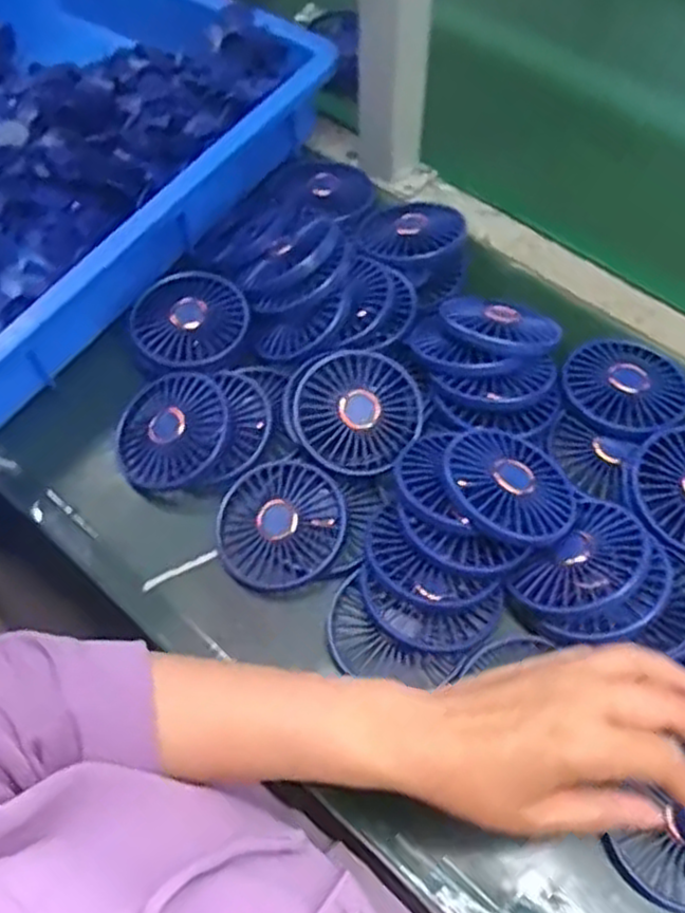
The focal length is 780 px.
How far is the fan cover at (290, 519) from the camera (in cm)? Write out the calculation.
Endpoints: (281, 459), (281, 593)
Real size ≈ 8.9 cm
Size in the image = 593 - 459 = 134 px
Distance from the camera = focal length * real size / size in the image = 780 * 8.9 / 134 = 51.8 cm
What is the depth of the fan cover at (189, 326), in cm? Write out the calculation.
Endpoints: (127, 319), (251, 319)
Real size ≈ 9.4 cm
Size in the image = 251 - 127 = 124 px
Distance from the camera = focal length * real size / size in the image = 780 * 9.4 / 124 = 59.1 cm
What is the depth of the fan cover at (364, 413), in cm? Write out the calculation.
Endpoints: (286, 413), (425, 413)
Real size ≈ 9.6 cm
Size in the image = 425 - 286 = 139 px
Distance from the camera = focal length * real size / size in the image = 780 * 9.6 / 139 = 53.9 cm
